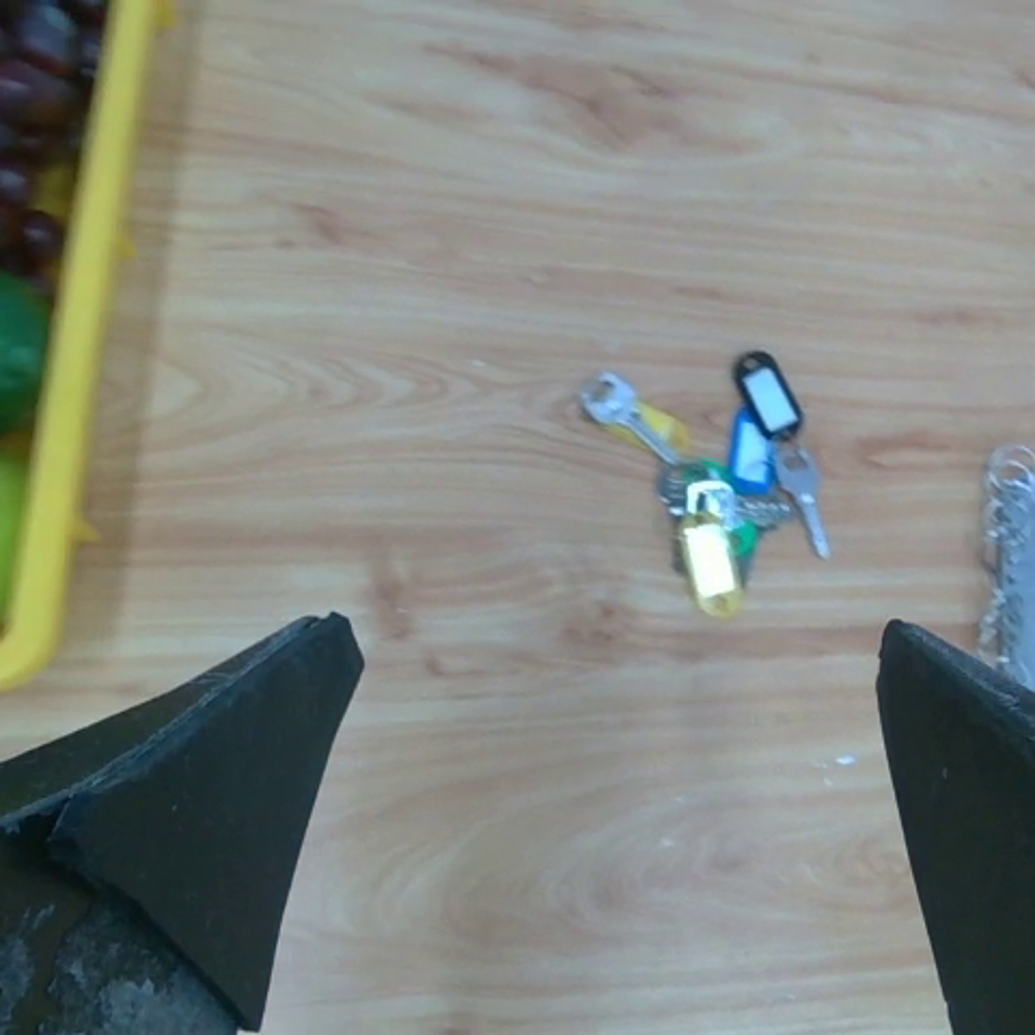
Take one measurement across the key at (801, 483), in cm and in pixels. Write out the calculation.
Real size ≈ 5.0 cm
Edge pixels: (781, 443), (827, 535)
Size in pixels = √((827 - 781)² + (535 - 443)²) = 103 px
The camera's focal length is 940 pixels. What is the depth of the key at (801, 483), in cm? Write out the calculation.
Depth = focal length × real size / size in pixels = 940 × 5.0 / 103 = 45.6 cm
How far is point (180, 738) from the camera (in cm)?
9.1
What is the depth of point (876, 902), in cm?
39.9
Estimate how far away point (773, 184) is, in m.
0.50
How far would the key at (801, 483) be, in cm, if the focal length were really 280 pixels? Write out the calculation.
Depth = focal length × real size / size in pixels = 280 × 5.0 / 103 = 13.6 cm
